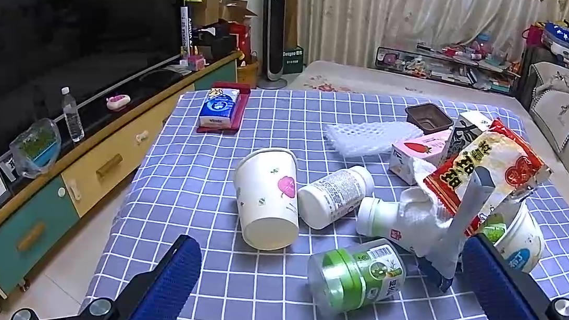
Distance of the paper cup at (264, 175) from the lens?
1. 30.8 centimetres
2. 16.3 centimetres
1. 30.8 centimetres

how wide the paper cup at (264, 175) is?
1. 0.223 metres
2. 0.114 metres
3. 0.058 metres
3. 0.058 metres

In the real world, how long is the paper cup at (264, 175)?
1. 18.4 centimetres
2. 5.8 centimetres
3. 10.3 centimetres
3. 10.3 centimetres

